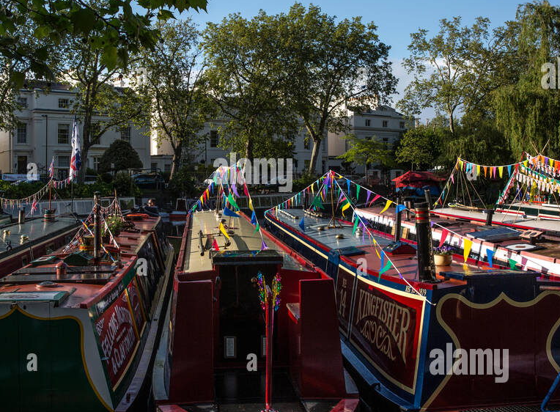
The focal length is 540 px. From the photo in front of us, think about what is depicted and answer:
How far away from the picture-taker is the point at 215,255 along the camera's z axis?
7451 mm

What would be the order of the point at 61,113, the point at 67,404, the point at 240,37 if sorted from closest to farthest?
1. the point at 67,404
2. the point at 240,37
3. the point at 61,113

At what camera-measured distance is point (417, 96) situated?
45.9m

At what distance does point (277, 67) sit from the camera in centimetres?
4153

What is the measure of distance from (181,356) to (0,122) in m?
31.2

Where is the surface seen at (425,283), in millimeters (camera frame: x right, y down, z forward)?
(1616, 864, 6159)

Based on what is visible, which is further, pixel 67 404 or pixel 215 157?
pixel 215 157

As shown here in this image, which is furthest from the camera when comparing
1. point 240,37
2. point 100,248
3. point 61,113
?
point 61,113

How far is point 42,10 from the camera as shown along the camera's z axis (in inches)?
165

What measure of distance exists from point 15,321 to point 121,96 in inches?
1342

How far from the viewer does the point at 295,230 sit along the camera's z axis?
1347 centimetres

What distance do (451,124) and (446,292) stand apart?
132 ft

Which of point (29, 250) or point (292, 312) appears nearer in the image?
point (292, 312)

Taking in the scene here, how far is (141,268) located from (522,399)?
6.38 meters

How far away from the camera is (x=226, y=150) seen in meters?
51.4

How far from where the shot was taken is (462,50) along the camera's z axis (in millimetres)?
43679

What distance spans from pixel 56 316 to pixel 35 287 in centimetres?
107

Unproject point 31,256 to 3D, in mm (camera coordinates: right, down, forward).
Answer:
(-5253, 1075, 11215)

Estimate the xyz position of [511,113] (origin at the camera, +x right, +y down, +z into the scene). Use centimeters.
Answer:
(1108, -446, 2676)

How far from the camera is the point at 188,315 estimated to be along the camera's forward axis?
243 inches

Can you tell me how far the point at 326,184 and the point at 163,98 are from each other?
28937mm

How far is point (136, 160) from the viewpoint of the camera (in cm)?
5045

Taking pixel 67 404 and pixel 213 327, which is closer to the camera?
pixel 67 404
